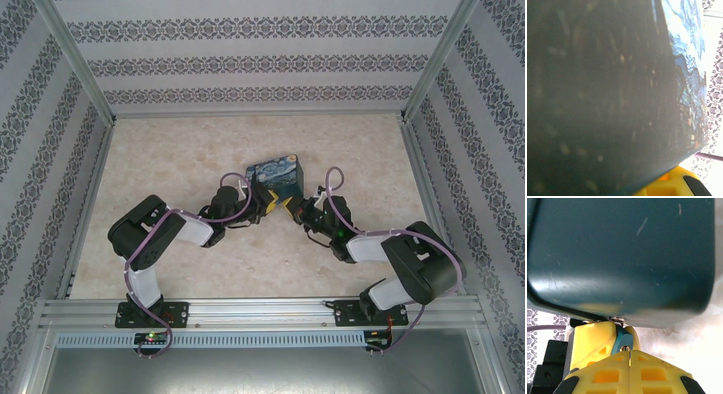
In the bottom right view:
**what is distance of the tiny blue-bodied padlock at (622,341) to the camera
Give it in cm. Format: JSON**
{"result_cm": 10.7}

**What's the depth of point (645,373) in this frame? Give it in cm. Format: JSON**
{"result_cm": 7.1}

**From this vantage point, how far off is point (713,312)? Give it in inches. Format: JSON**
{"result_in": 6.0}

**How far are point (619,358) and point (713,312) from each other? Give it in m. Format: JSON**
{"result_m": 0.116}

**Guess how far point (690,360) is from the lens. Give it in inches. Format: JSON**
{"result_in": 7.5}

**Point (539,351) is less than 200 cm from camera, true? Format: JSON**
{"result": true}

